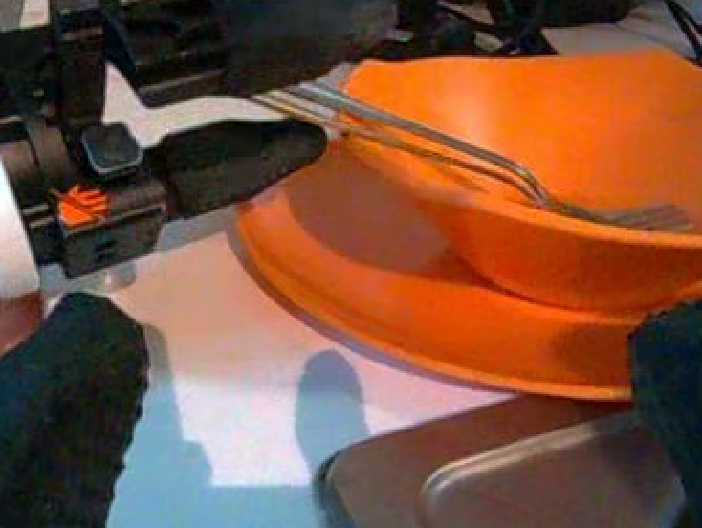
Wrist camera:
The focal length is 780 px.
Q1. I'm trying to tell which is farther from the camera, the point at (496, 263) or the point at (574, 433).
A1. My answer is the point at (496, 263).

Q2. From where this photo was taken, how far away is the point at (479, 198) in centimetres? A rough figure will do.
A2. It's roughly 23 centimetres from the lens.

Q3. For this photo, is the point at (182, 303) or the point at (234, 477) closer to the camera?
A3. That's the point at (234, 477).

